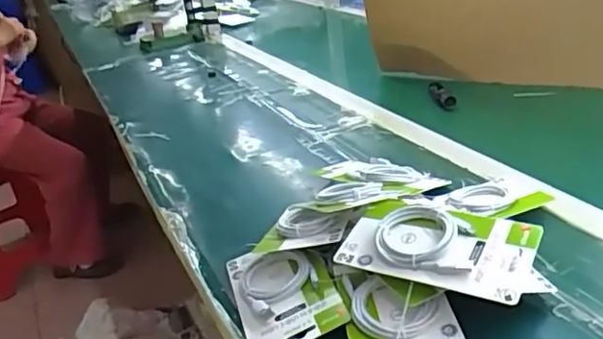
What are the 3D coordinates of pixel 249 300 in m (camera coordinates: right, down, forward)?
(-0.054, 0.135, 0.609)

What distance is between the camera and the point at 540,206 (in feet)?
2.203

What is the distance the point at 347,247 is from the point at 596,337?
0.787 feet

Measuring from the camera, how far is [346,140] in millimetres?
990

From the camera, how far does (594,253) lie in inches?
23.94

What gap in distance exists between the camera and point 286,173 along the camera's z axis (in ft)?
2.995

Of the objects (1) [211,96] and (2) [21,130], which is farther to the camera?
(2) [21,130]

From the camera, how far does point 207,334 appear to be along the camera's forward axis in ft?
5.537

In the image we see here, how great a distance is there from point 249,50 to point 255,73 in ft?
1.138

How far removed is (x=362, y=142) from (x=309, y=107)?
0.213 meters

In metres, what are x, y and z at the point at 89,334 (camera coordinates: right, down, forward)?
(-0.571, 0.445, 1.598)

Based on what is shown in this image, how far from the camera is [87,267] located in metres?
2.014

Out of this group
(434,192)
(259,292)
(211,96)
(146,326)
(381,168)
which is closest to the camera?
(259,292)

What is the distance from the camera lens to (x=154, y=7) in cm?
209.0

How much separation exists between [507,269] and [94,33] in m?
2.296

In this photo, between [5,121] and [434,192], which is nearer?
[434,192]

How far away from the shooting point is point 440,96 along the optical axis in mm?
1049

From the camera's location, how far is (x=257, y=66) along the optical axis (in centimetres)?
145.4

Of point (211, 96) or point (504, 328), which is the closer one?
point (504, 328)

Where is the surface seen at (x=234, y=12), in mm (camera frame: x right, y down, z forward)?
(-245, -579, 2130)

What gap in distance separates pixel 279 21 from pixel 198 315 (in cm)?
119.2

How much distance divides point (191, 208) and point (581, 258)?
537 millimetres

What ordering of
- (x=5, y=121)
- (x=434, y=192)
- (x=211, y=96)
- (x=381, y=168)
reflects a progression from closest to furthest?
(x=434, y=192) → (x=381, y=168) → (x=211, y=96) → (x=5, y=121)
